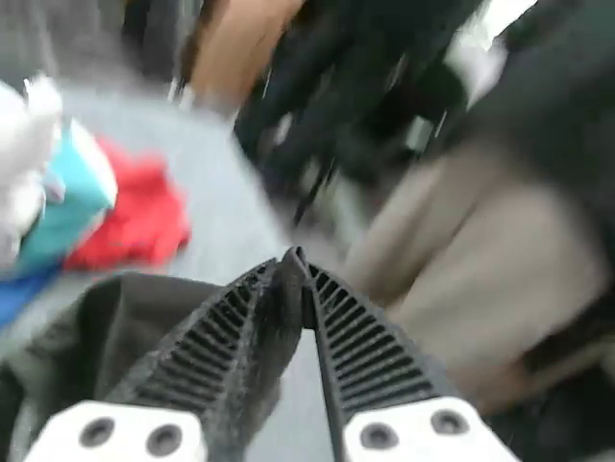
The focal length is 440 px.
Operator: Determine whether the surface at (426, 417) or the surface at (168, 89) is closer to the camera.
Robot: The surface at (426, 417).
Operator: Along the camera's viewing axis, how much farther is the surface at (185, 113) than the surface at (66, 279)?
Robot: 0.3 m.
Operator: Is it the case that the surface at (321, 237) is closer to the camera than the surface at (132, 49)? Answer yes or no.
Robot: Yes.
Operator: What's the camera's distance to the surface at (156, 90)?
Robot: 2.2 m.
